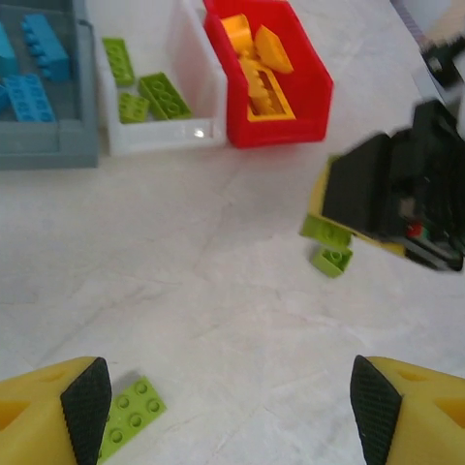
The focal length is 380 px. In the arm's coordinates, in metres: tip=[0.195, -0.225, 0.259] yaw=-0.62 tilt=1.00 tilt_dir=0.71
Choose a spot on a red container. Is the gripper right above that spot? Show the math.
Red container: pixel (284, 115)
Where the gripper would land: (126, 420)
Gap right in the picture ~ 0.139 m
Gap up in the picture ~ 0.320 m
Picture right, in the arm's axes = (cos(yaw), sin(yaw)) = (cos(-0.62), sin(-0.62)) = (0.814, -0.581)
Picture up, in the arm's axes = (-sin(yaw), cos(yaw)) = (0.581, 0.814)
Move = gap right * picture right + gap up * picture up = 0.139 * (0.814, -0.581) + 0.320 * (0.581, 0.814) = (0.299, 0.180) m
New position = tip + move = (0.195, -0.225) + (0.299, 0.180) = (0.494, -0.045) m
Distance to move = sqrt(0.299**2 + 0.180**2) = 0.349 m
Lined up (within 0.02 m)? 0.349 >= 0.02, so no
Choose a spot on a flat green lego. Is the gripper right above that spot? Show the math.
Flat green lego: pixel (129, 416)
Where the gripper would land: (126, 420)
Gap right in the picture ~ 0.001 m
Gap up in the picture ~ 0.003 m
Picture right, in the arm's axes = (cos(yaw), sin(yaw)) = (cos(-0.62), sin(-0.62)) = (0.814, -0.581)
Picture up, in the arm's axes = (-sin(yaw), cos(yaw)) = (0.581, 0.814)
Move = gap right * picture right + gap up * picture up = 0.001 * (0.814, -0.581) + 0.003 * (0.581, 0.814) = (0.003, 0.002) m
New position = tip + move = (0.195, -0.225) + (0.003, 0.002) = (0.198, -0.223) m
Distance to move = sqrt(0.003**2 + 0.002**2) = 0.004 m
Lined up (within 0.02 m)? 0.004 < 0.02, so yes
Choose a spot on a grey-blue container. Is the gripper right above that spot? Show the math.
Grey-blue container: pixel (12, 147)
Where the gripper would land: (126, 420)
Gap right in the picture ~ -0.119 m
Gap up in the picture ~ 0.195 m
Picture right, in the arm's axes = (cos(yaw), sin(yaw)) = (cos(-0.62), sin(-0.62)) = (0.814, -0.581)
Picture up, in the arm's axes = (-sin(yaw), cos(yaw)) = (0.581, 0.814)
Move = gap right * picture right + gap up * picture up = -0.119 * (0.814, -0.581) + 0.195 * (0.581, 0.814) = (0.016, 0.228) m
New position = tip + move = (0.195, -0.225) + (0.016, 0.228) = (0.211, 0.003) m
Distance to move = sqrt(0.016**2 + 0.228**2) = 0.229 m
Lined up (within 0.02 m)? 0.229 >= 0.02, so no
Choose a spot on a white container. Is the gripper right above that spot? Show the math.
White container: pixel (167, 139)
Where the gripper would land: (126, 420)
Gap right in the picture ~ 0.006 m
Gap up in the picture ~ 0.249 m
Picture right, in the arm's axes = (cos(yaw), sin(yaw)) = (cos(-0.62), sin(-0.62)) = (0.814, -0.581)
Picture up, in the arm's axes = (-sin(yaw), cos(yaw)) = (0.581, 0.814)
Move = gap right * picture right + gap up * picture up = 0.006 * (0.814, -0.581) + 0.249 * (0.581, 0.814) = (0.150, 0.199) m
New position = tip + move = (0.195, -0.225) + (0.150, 0.199) = (0.345, -0.026) m
Distance to move = sqrt(0.150**2 + 0.199**2) = 0.249 m
Lined up (within 0.02 m)? 0.249 >= 0.02, so no
